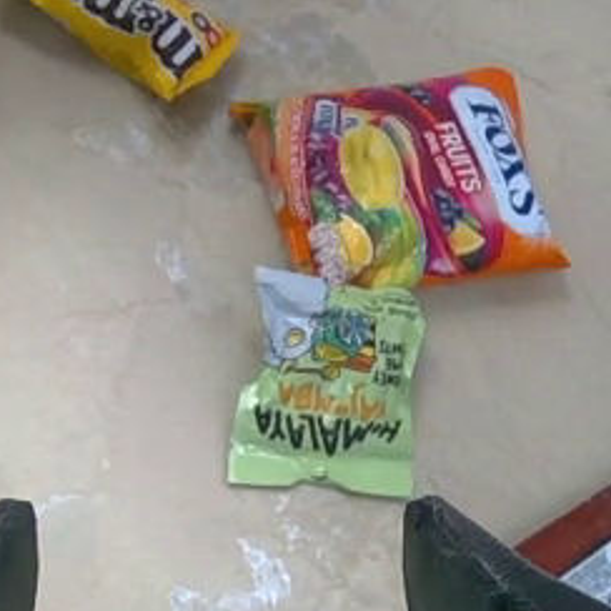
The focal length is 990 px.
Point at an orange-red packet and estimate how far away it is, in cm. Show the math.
Pixel: (401, 184)
Endpoints: (274, 203), (527, 167)
Size in the image = sqrt((527 - 274)^2 + (203 - 167)^2) = 256 px
Real size: about 13.0 cm
Depth = focal length * real size / size in the image = 990 * 13.0 / 256 = 50.3 cm
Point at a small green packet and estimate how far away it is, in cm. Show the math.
Pixel: (324, 416)
Endpoints: (319, 481), (336, 289)
Size in the image = sqrt((336 - 319)^2 + (481 - 289)^2) = 193 px
Real size: about 9.0 cm
Depth = focal length * real size / size in the image = 990 * 9.0 / 193 = 46.2 cm
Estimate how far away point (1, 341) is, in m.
0.462
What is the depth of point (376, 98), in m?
0.510
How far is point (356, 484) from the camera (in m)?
0.463
